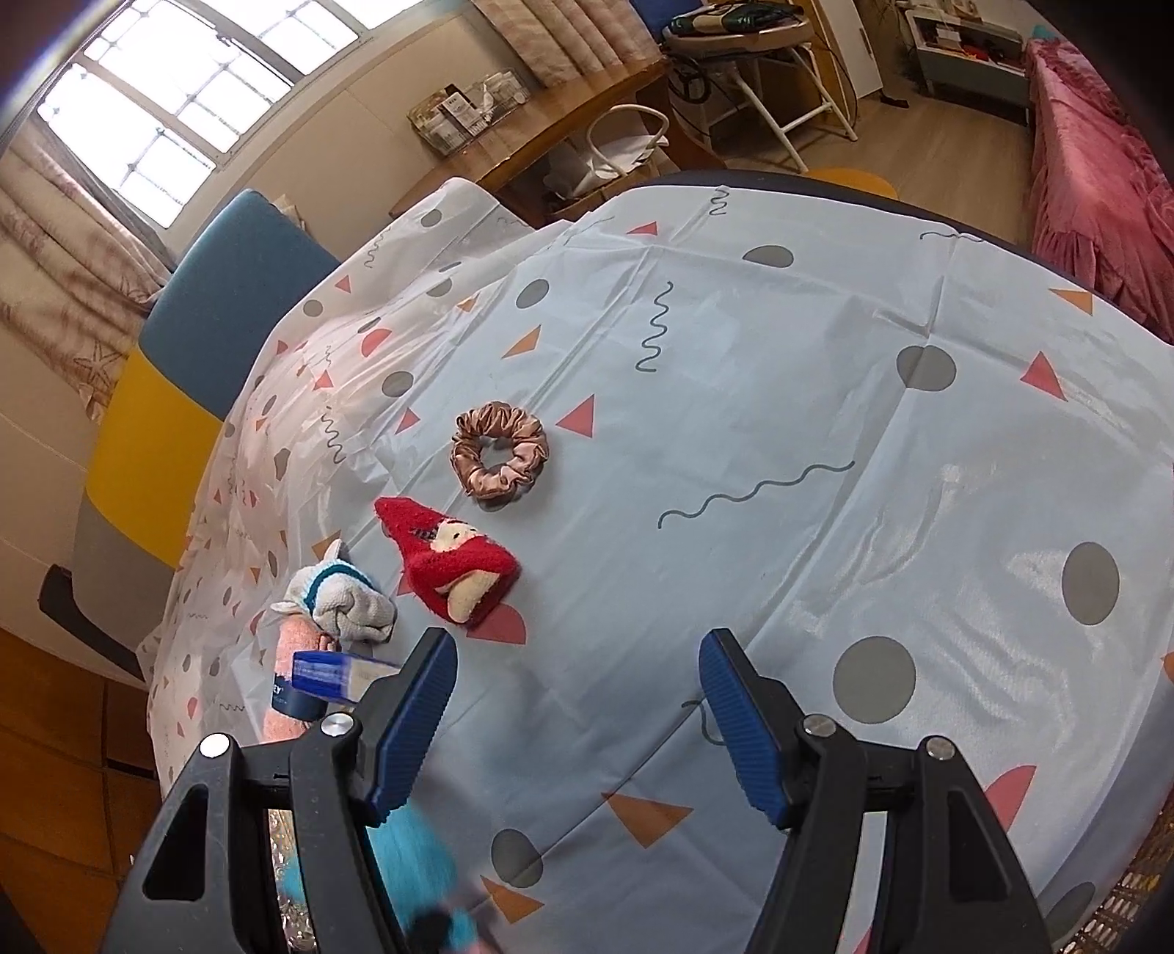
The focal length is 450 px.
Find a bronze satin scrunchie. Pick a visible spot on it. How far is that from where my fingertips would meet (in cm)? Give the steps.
Where the fingertips would meet: pixel (580, 636), depth ≈ 12.9 cm
Bronze satin scrunchie: pixel (499, 422), depth ≈ 24.4 cm
Forward = object depth − fingertip depth = 24.4 − 12.9 = 11.5 cm
Right of the fingertips ≈ -4.4 cm
Down from the fingertips ≈ -8.6 cm
Straight-line distance = √(forward² + right² + down²) = √(11.5² + (-4.4)² + (-8.6)²) = 15.0 cm
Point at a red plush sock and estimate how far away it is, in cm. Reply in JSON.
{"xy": [454, 568], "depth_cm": 19.7}
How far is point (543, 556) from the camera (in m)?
0.219
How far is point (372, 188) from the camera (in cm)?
80.6
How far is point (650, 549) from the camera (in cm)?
19.0
